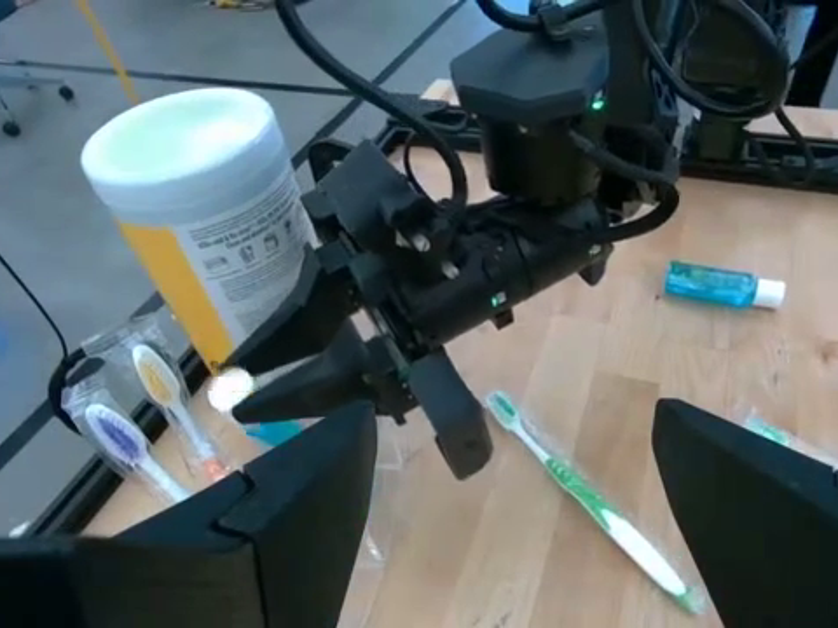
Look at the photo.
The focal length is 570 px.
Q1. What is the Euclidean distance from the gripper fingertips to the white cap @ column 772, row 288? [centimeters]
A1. 41.8 cm.

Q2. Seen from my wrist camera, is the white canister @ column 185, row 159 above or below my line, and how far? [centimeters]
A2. Up 3.4 cm.

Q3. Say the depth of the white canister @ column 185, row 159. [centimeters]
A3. 28.8 cm.

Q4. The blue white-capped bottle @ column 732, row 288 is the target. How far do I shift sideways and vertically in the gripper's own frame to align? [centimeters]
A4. Right 20.8 cm, then down 7.6 cm.

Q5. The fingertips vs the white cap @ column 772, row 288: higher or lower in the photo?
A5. Lower.

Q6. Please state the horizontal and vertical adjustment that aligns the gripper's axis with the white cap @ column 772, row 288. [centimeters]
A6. Right 23.8 cm, then down 7.5 cm.

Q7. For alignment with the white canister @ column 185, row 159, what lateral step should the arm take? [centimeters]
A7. Left 15.2 cm.

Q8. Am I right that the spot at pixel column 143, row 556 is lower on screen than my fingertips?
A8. Yes.

